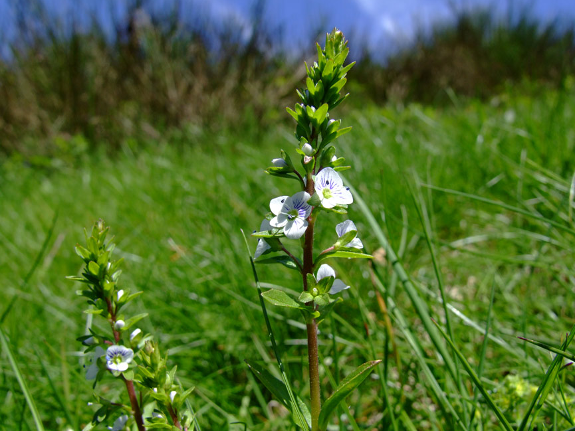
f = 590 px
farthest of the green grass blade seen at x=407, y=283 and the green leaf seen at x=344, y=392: green grass blade
